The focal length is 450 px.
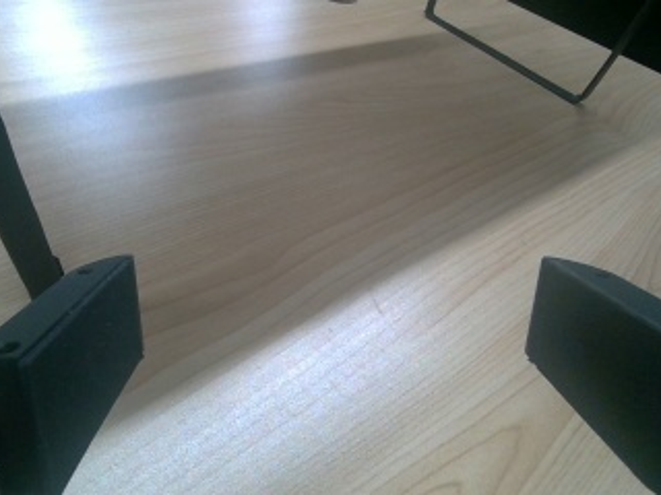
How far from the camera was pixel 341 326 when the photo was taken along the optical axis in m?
0.187

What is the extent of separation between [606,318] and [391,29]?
41.0cm

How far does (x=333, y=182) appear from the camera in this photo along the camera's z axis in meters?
0.253

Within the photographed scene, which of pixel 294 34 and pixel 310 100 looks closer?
pixel 310 100

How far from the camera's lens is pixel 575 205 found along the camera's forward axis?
0.283 m

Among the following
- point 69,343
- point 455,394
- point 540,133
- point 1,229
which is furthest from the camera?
point 540,133

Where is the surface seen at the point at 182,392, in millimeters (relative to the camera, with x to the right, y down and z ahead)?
(-52, 51, 155)

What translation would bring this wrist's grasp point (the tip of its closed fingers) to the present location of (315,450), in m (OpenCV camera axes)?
(-0.006, 0.061, 0.037)

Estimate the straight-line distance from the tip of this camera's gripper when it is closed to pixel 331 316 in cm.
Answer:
7.9

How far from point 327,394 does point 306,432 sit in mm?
16

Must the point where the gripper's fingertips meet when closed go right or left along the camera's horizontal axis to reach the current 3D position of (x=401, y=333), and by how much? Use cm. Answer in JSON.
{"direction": "right", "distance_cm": 2.9}

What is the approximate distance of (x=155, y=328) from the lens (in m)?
0.169

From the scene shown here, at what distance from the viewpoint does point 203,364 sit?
0.164m

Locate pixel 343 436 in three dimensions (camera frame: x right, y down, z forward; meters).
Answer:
(0.004, 0.066, 0.156)

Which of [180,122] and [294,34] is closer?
[180,122]

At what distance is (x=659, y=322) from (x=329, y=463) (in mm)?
109

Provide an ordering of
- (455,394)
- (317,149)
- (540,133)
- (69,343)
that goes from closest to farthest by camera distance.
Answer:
(69,343), (455,394), (317,149), (540,133)

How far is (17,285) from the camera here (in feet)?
0.552

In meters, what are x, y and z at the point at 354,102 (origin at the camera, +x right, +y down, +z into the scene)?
(0.016, -0.104, 0.321)

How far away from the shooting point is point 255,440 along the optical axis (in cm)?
14.9

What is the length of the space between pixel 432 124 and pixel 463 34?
19.3 cm

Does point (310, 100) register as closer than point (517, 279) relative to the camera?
No

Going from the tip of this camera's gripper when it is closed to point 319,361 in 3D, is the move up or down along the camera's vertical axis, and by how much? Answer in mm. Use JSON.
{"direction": "down", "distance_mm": 37}

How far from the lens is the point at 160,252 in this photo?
19.5cm

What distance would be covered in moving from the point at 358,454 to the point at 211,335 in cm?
6.9

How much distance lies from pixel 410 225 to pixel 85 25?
0.291 metres

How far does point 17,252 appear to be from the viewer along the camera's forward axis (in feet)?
0.458
